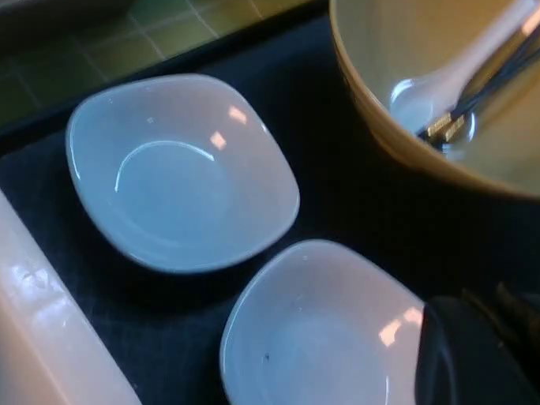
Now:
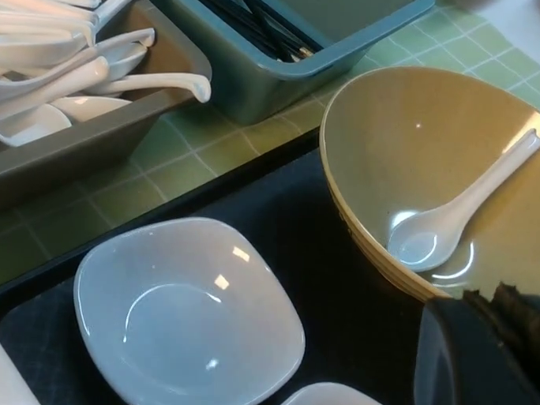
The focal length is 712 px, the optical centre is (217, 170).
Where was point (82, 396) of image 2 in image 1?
[74, 243]
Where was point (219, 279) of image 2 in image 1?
[215, 139]
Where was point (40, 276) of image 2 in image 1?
[31, 126]
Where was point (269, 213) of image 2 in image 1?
[271, 77]
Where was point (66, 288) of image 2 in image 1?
[58, 139]
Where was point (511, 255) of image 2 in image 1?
[513, 132]
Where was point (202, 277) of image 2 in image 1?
[198, 136]
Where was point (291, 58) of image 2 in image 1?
out of view
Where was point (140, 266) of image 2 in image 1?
[135, 120]
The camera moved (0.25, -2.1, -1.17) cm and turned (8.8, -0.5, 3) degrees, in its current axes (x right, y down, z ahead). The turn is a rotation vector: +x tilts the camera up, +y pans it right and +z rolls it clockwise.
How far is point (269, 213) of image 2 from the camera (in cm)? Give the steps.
In image 1: (271, 77)
Lens distortion: small
Without the rotation = (271, 77) rotated by (-8.8, 0.5, -3) degrees = (275, 184)
Shift in y = 184 - 213 = -29 px
Pixels from centre = 184 - 170 = 14 px
Depth = (focal length * move down - pixels from centre * move ahead) / shift = (712 * (-2.1) - 14 * (-1.17)) / (-29) = (-1495.2 - (-16.38)) / (-29) = -1478.82 / (-29) = 51.0 cm
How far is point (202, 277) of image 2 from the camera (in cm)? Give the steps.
In image 1: (198, 136)
Lens distortion: small
Without the rotation = (198, 136) rotated by (-8.8, 0.5, -3) degrees = (205, 246)
Shift in y = 246 - 277 = -31 px
Pixels from centre = 246 - 170 = 76 px
Depth = (focal length * move down - pixels from centre * move ahead) / shift = (712 * (-2.1) - 76 * (-1.17)) / (-31) = (-1495.2 - (-88.92)) / (-31) = -1406.28 / (-31) = 45.4 cm
